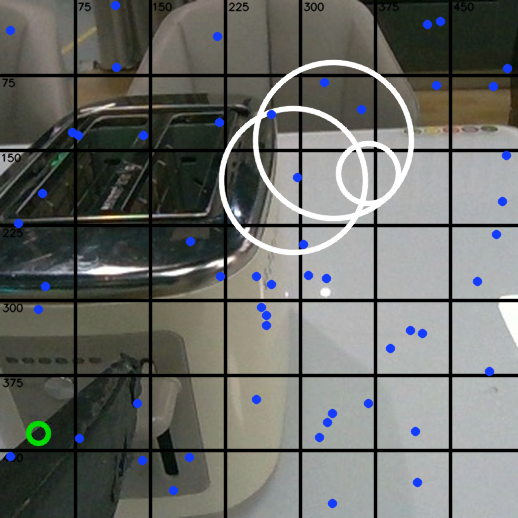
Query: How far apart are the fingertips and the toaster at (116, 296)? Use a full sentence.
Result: The straight-line distance between the gripper tips and the toaster at (116, 296) is 17.9 cm.
